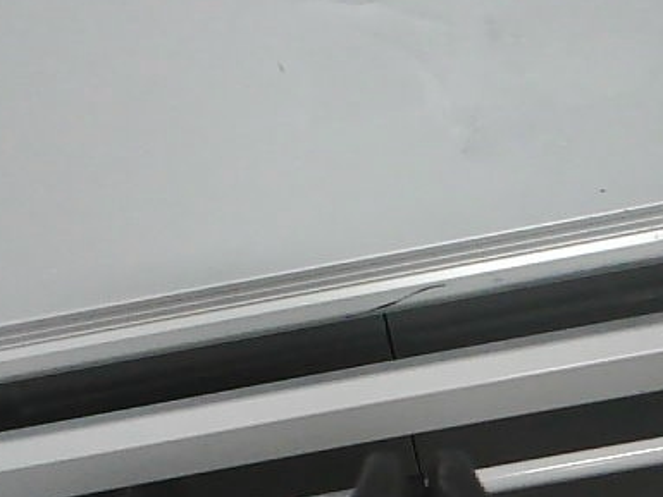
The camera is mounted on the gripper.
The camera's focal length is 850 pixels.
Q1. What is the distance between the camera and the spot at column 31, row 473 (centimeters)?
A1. 29.5 centimeters

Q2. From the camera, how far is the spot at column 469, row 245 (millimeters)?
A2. 253 millimeters

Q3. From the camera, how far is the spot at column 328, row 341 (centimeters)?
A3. 27.6 centimeters

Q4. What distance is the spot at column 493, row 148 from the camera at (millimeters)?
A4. 235 millimeters

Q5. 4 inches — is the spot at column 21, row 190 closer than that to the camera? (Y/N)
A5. N

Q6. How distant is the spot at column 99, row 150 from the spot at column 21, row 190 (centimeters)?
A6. 2.5 centimeters

